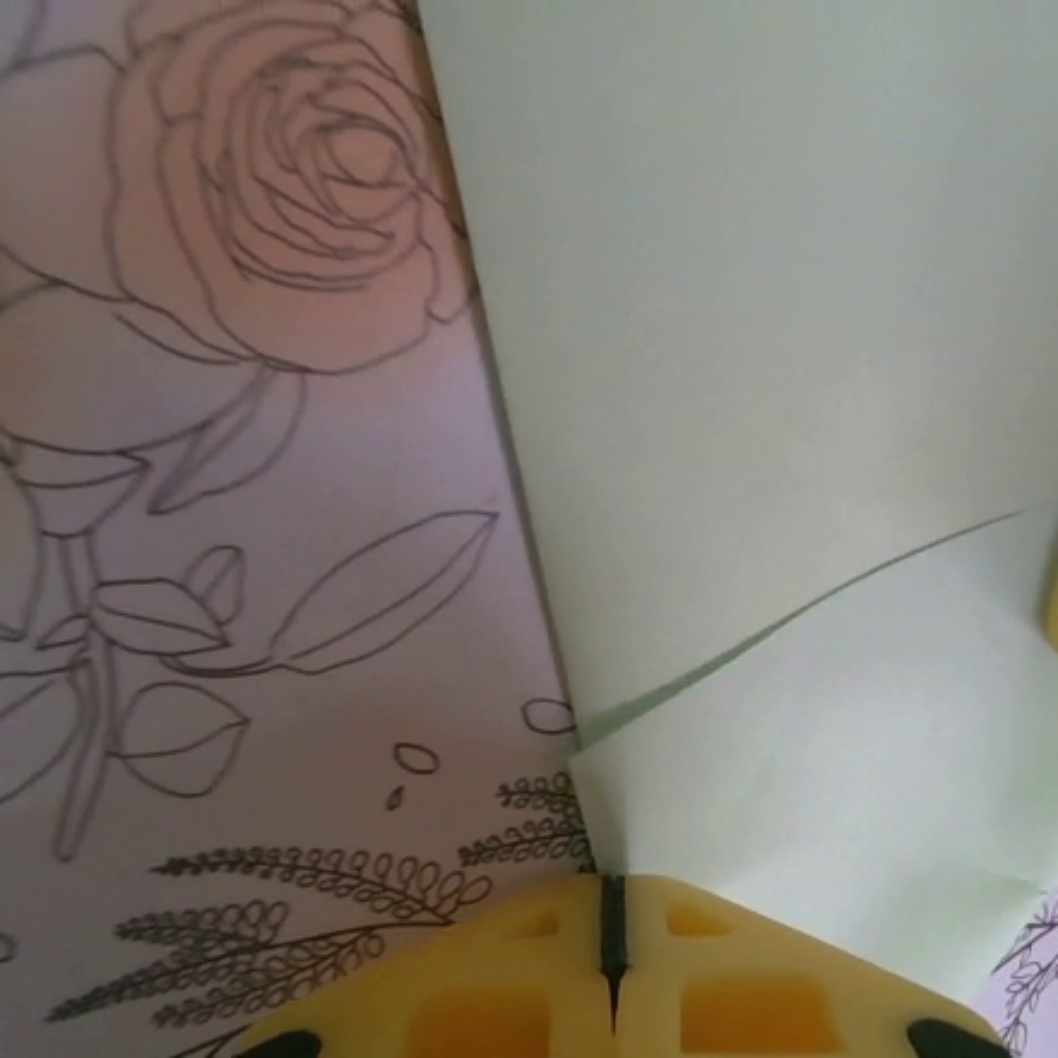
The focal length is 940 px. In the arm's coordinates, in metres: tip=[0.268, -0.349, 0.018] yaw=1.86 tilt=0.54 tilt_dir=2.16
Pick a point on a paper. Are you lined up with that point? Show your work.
Paper: at (900, 768)
Where the gripper would land: (600, 908)
Offset right in the picture: about 0.040 m
Offset up in the picture: about 0.006 m
Picture right, in the arm's axes = (cos(yaw), sin(yaw)) = (cos(1.86), sin(1.86)) = (-0.285, 0.958)
Picture up, in the arm's axes = (-sin(yaw), cos(yaw)) = (-0.958, -0.285)
Move = offset right * picture right + offset up * picture up = 0.040 * (-0.285, 0.958) + 0.006 * (-0.958, -0.285) = (-0.017, 0.037) m
Goal = tip + move = (0.268, -0.349) + (-0.017, 0.037) = (0.251, -0.312) m
Distance to move = sqrt((-0.017)^2 + 0.037^2) = 0.041 m
Lined up (within 0.02 m)? 0.041 >= 0.02, so no
